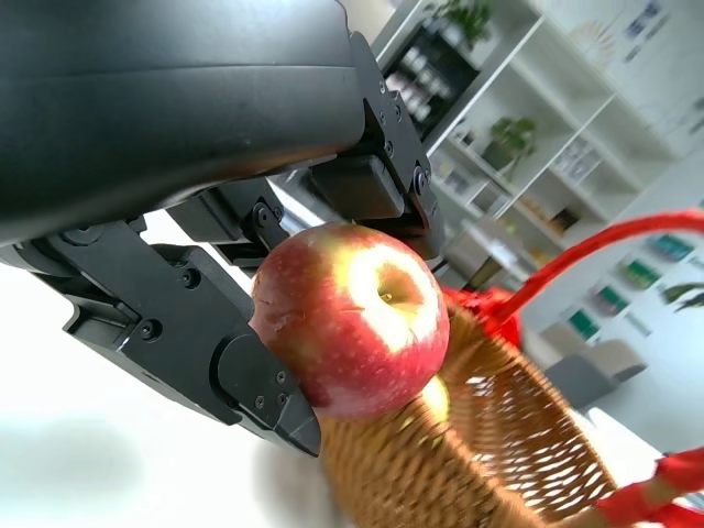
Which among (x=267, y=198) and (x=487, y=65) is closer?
(x=267, y=198)

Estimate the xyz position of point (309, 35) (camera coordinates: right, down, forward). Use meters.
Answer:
(-0.009, -0.043, 0.082)

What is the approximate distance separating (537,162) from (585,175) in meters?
0.428

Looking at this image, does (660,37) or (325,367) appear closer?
(325,367)

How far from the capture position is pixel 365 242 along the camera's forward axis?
146mm

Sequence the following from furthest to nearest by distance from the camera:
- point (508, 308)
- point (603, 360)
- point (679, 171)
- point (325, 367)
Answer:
point (679, 171), point (603, 360), point (508, 308), point (325, 367)

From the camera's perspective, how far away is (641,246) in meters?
3.215

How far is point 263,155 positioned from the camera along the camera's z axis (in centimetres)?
7.6

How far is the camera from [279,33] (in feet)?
0.247

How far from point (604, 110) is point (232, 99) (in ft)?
13.169

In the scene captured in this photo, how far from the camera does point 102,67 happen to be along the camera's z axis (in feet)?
0.178

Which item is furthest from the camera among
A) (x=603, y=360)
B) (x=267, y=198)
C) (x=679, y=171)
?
(x=679, y=171)

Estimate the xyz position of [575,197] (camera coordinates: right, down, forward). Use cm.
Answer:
(187.8, -57.4, 374.2)

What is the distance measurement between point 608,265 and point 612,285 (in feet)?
0.651

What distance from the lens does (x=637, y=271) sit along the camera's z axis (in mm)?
3129

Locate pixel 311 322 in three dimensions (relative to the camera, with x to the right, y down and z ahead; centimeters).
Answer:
(-1.3, 1.7, 12.6)

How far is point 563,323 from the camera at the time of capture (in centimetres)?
318.1

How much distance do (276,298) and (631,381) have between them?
3210mm

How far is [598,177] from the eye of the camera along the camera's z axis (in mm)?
3602

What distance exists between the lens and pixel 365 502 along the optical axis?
0.198m

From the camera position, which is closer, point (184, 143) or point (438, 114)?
point (184, 143)

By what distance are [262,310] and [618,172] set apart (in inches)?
161.43

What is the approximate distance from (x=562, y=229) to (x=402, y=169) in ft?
13.576
